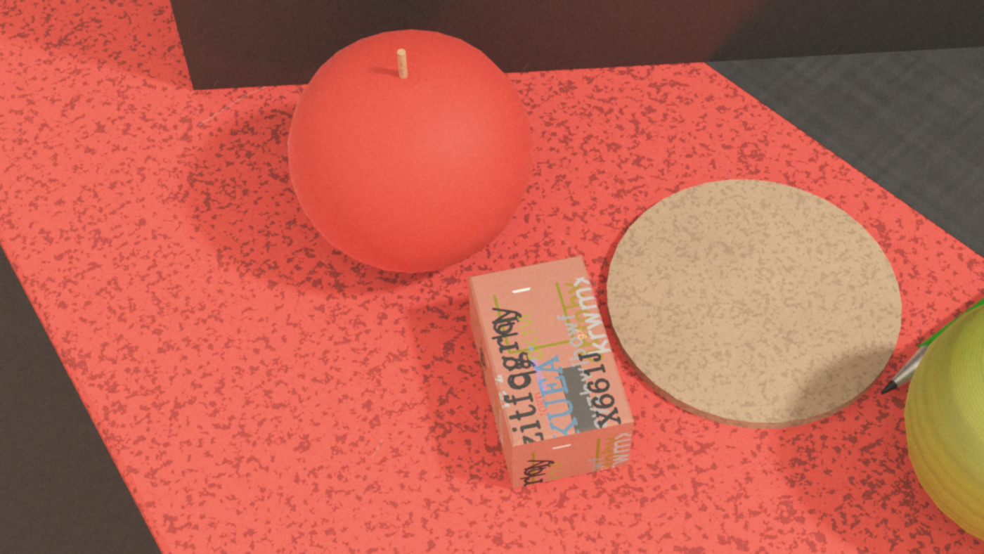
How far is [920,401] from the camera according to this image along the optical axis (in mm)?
421

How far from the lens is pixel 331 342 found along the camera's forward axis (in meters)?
0.49

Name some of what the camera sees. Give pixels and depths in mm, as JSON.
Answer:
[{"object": "box", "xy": [549, 372], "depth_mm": 446}]

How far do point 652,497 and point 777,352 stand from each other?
6.4cm

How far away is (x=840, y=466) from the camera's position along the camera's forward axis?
45.9 cm

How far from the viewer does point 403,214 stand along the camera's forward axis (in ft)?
1.48

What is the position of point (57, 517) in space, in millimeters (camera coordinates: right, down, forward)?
(-331, 183, 1160)

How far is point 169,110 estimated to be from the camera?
0.54 m

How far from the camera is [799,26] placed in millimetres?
539

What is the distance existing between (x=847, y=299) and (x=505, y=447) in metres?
0.12

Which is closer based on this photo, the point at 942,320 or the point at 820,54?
the point at 942,320

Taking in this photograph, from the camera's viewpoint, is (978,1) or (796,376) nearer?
(796,376)

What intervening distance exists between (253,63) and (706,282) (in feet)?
0.58

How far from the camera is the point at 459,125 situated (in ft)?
1.48

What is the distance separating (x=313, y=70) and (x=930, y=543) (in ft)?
0.86

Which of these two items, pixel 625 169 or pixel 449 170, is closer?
pixel 449 170

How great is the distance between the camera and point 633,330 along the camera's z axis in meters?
0.48

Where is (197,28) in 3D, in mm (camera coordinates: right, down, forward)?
(-101, -85, 522)
